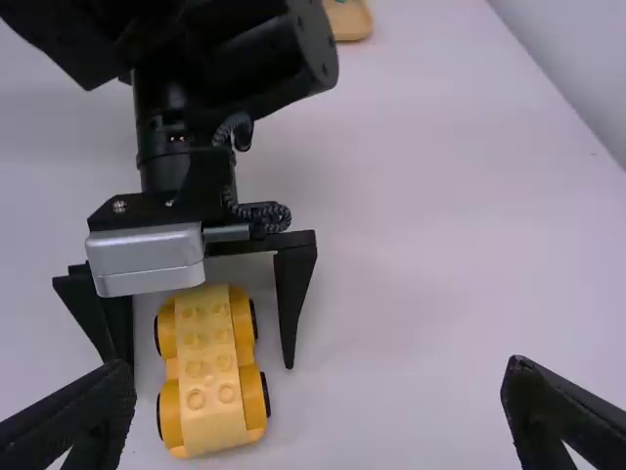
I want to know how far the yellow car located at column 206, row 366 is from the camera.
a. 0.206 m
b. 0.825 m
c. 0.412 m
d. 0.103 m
a.

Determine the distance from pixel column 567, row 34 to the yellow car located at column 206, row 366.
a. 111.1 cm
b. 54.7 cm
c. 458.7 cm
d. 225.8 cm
b.

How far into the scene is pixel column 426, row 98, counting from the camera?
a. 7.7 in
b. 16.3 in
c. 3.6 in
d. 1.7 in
b.

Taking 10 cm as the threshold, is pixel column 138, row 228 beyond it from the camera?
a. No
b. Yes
b.

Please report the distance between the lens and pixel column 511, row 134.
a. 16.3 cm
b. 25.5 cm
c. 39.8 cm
c.

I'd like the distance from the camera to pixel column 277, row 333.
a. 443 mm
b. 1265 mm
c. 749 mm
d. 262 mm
d.

